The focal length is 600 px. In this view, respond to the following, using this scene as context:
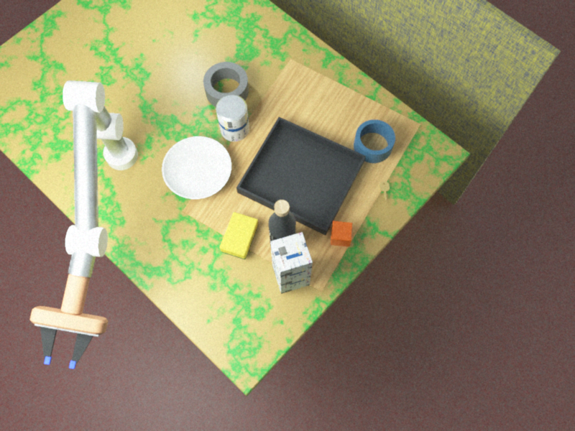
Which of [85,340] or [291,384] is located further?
[291,384]

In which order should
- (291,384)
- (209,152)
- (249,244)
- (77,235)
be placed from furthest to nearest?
1. (291,384)
2. (209,152)
3. (249,244)
4. (77,235)

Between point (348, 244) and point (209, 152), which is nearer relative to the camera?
point (348, 244)

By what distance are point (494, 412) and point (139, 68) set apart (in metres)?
1.57

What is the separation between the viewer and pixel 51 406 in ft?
6.64

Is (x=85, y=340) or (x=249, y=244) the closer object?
(x=85, y=340)

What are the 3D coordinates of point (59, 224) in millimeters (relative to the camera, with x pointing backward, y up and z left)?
(-2258, -34, 855)

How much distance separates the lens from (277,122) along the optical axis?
1.51 meters

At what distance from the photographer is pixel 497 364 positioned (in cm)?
207.2

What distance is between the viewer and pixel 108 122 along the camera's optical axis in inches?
52.56

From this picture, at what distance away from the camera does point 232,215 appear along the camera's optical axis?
1424mm

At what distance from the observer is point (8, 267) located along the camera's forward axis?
7.212 feet

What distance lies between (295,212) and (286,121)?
238 millimetres

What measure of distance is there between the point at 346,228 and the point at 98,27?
0.90 meters

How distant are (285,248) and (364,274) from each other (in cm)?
100.7

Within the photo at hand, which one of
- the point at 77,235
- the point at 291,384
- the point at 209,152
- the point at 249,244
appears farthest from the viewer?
the point at 291,384

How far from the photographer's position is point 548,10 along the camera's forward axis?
8.572 ft

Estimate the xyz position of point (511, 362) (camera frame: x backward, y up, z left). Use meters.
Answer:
(-2.075, -0.506, -0.771)

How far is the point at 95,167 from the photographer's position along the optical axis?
4.024 feet

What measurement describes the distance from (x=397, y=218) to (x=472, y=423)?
94.2 cm

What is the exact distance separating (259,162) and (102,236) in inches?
17.83

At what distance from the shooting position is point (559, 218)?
2265 millimetres

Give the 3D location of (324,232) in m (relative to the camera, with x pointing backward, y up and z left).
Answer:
(-1.425, -0.040, -0.087)
